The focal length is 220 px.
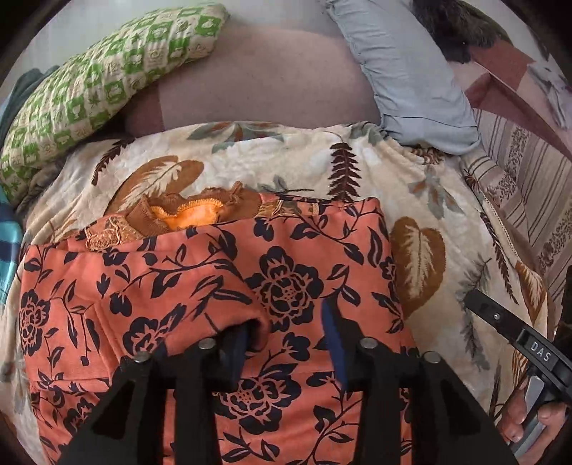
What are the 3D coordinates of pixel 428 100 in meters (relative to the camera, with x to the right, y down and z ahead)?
(0.281, -0.287, 0.290)

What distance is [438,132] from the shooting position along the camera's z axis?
0.315m

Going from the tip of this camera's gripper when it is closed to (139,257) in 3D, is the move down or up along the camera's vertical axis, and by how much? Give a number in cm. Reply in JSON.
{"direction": "up", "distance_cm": 2.4}

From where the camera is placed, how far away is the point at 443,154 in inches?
16.08

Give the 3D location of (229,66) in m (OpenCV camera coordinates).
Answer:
(-0.101, -0.326, 0.288)

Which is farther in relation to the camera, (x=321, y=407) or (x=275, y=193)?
(x=275, y=193)

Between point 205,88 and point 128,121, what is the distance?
0.173 metres

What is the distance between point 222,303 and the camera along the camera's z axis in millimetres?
103

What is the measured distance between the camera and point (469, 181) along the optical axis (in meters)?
0.387

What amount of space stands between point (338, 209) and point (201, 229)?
161mm

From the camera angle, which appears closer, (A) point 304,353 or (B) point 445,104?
(A) point 304,353

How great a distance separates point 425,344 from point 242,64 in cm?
51.3

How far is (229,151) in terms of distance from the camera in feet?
1.024

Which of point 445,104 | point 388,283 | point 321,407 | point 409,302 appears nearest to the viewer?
point 321,407

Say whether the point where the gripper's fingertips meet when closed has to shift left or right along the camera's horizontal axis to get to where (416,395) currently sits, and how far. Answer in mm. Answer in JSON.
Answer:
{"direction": "right", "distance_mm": 45}

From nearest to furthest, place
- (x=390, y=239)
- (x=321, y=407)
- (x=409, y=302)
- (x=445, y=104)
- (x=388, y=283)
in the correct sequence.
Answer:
(x=321, y=407), (x=388, y=283), (x=409, y=302), (x=390, y=239), (x=445, y=104)

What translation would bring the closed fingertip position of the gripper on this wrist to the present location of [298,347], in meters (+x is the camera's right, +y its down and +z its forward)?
(0.012, 0.053, 0.046)

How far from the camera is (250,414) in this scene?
0.141 metres

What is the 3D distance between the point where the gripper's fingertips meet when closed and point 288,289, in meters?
0.068

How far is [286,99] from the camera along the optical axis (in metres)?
0.362

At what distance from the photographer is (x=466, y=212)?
331mm

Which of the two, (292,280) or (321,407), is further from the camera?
(292,280)

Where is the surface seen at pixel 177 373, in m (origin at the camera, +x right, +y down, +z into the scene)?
(-0.039, 0.046, 0.063)

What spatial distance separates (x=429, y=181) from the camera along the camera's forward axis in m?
0.322

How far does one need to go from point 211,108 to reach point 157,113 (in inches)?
4.19

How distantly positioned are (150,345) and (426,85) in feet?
1.916

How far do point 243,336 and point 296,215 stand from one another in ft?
0.543
